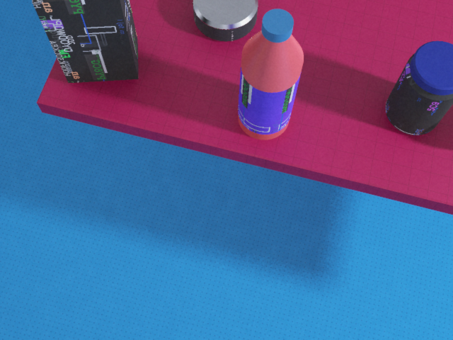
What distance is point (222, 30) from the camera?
75.1 centimetres

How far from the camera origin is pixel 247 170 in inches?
55.76

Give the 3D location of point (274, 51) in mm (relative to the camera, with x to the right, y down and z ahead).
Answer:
(47, -116, 575)

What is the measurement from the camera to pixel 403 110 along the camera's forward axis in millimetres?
689

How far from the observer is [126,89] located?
747 millimetres

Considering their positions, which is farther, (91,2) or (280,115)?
(280,115)

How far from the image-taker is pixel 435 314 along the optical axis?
1289 millimetres

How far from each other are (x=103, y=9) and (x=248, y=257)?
2.695 ft

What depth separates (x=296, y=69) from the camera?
1.968 ft

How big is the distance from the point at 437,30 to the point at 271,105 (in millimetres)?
300

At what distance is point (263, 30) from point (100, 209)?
90.7 centimetres

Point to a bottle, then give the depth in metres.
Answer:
[269, 77], 0.595 metres

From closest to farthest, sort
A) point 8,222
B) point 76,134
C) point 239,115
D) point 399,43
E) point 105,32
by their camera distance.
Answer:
point 105,32 < point 239,115 < point 399,43 < point 8,222 < point 76,134

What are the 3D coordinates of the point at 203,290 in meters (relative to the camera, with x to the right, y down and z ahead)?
(-0.051, 0.268, 1.302)

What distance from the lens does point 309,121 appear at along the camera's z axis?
73.3 cm

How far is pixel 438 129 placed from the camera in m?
0.731

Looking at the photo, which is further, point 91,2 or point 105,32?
point 105,32

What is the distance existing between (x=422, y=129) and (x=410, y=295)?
705 millimetres
